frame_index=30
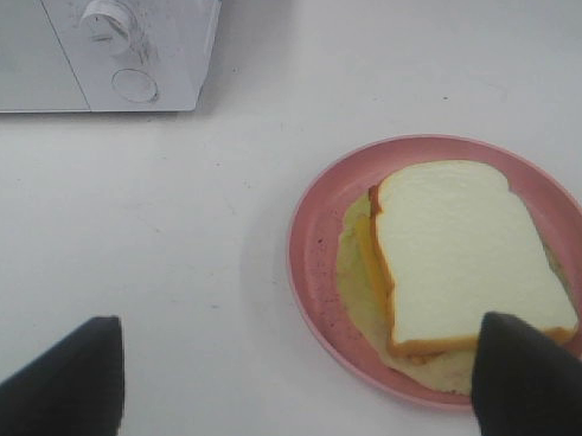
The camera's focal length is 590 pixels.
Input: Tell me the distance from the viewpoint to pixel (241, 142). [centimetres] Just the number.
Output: 50.8
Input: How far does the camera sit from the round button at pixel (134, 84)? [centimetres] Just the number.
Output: 48.8
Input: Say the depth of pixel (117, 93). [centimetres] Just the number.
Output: 49.6
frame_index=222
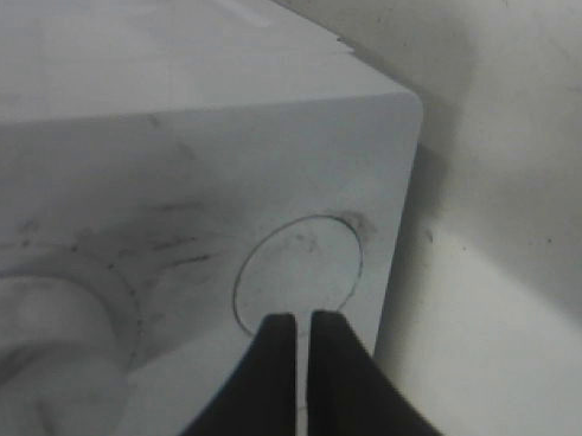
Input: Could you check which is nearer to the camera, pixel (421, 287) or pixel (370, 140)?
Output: pixel (370, 140)
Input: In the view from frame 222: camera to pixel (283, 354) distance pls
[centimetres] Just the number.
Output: 9.8
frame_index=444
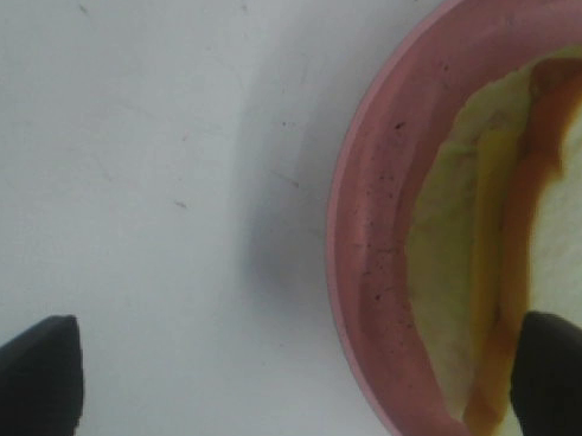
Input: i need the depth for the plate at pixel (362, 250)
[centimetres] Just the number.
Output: 22.5
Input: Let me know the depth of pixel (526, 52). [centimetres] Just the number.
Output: 21.7
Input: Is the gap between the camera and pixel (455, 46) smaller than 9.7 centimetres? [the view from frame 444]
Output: No.
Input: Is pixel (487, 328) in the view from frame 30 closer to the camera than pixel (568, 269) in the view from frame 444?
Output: Yes.
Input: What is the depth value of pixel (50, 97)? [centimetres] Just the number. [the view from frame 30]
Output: 50.6
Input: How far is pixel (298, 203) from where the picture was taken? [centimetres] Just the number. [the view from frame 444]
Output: 23.3
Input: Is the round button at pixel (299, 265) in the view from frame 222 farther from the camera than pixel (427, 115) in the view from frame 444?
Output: No.
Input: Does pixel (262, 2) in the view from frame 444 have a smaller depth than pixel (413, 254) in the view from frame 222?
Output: No.
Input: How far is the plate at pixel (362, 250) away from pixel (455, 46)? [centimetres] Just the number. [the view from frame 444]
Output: 8.2
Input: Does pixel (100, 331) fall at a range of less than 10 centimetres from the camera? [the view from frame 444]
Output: No.
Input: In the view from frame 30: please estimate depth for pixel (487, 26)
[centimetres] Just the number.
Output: 58.4
